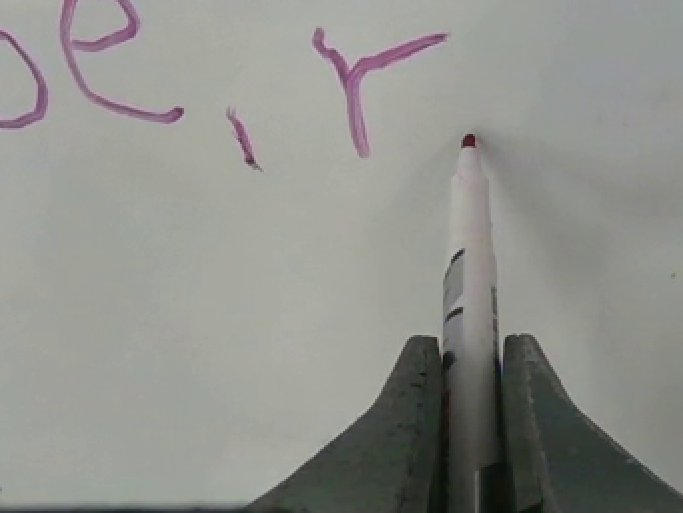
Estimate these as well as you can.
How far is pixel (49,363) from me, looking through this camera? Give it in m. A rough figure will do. Approximately 0.29 m.
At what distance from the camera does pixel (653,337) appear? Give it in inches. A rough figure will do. About 8 in from the camera.
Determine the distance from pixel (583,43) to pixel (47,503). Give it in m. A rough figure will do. Roughly 0.26 m in a straight line.
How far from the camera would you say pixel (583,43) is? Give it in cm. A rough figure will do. The camera is 17 cm from pixel (583,43).
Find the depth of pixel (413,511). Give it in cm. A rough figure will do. It's about 8 cm away.
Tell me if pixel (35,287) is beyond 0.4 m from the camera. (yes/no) No
